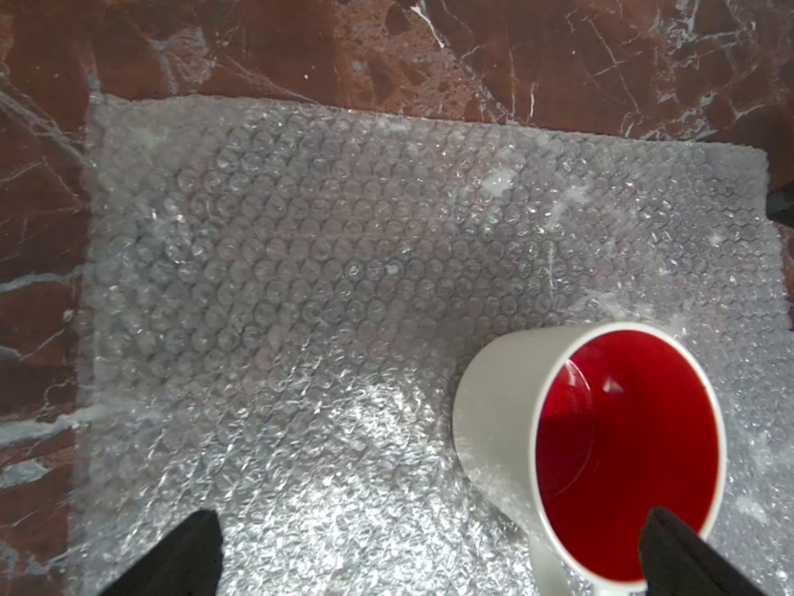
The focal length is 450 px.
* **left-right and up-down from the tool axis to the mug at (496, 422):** 0.027 m to the right, then 0.039 m down.
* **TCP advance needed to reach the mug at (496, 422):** 0.070 m.
